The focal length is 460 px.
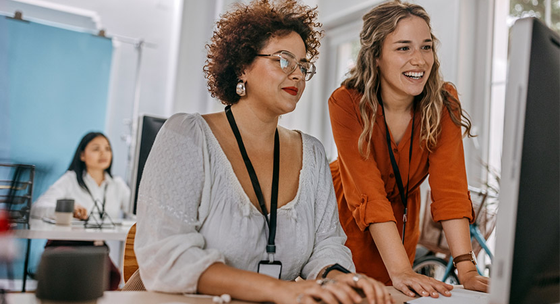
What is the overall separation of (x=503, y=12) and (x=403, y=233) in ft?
7.25

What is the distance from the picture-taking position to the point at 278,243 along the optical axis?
46.2 inches

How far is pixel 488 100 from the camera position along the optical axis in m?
3.15

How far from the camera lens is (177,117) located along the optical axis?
1.20 metres

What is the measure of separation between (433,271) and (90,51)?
13.0ft

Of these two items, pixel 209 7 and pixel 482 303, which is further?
pixel 209 7

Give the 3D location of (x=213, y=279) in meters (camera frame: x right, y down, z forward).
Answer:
(-0.14, 0.26, 0.96)

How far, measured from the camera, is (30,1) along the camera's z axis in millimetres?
4863

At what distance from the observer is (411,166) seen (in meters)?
1.66

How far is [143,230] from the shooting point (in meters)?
1.05

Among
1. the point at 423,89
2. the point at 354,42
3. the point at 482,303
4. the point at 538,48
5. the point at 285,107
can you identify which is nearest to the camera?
the point at 538,48

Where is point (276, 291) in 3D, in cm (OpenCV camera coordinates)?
(-1, 27, 90)

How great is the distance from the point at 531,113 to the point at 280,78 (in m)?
0.73

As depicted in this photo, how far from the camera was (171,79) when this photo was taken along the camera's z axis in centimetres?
493

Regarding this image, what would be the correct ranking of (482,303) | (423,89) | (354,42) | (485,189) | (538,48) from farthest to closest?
(354,42) > (485,189) > (423,89) > (482,303) > (538,48)

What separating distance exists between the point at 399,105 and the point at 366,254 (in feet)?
1.79

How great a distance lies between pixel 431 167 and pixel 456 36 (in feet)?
6.03

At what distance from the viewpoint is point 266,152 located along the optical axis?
1311 mm

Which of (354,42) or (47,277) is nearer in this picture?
(47,277)

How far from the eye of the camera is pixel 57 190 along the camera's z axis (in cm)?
346

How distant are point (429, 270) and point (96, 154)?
8.93ft

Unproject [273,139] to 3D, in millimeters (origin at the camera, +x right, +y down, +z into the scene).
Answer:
(-19, -36, 1354)
